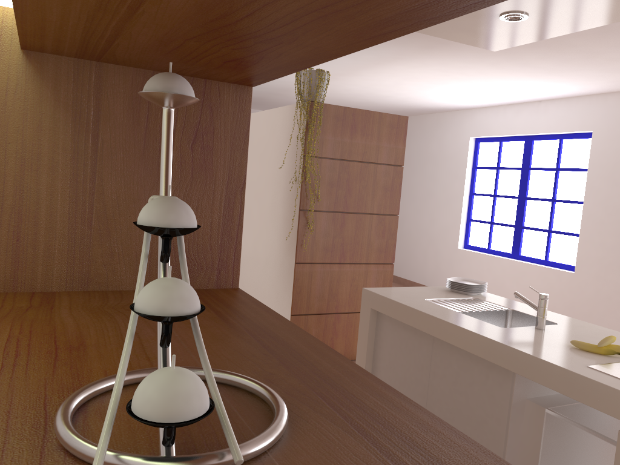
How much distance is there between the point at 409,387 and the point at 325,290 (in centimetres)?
138

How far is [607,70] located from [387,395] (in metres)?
4.79

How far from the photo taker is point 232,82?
2.21ft

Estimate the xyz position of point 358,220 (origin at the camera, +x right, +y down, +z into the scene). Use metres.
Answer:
(0.38, -0.10, 4.23)

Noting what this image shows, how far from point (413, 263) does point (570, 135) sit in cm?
287

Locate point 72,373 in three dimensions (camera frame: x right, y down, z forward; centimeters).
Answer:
(-17, 10, 38)

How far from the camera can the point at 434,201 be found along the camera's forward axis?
24.4ft

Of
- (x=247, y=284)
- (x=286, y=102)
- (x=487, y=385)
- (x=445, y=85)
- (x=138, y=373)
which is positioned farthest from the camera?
(x=286, y=102)

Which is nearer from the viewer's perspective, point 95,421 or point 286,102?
point 95,421

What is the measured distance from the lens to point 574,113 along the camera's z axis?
5.51 metres

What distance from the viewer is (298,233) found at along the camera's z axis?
4007mm

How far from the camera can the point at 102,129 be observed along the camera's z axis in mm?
620

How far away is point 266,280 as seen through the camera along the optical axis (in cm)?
454

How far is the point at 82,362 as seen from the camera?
1.33ft

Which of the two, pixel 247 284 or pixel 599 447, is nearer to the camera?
pixel 599 447

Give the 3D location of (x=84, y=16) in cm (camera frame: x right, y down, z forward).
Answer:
(-18, -17, 42)

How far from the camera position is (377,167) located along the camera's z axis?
4.24 meters

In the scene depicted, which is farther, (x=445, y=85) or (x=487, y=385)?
(x=445, y=85)

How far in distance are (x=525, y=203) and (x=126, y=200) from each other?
20.2 ft

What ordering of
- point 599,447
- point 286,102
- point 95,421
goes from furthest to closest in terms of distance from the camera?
1. point 286,102
2. point 599,447
3. point 95,421

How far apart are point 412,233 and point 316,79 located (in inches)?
172

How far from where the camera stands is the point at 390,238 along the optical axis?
14.4 ft

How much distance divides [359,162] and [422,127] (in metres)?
3.86
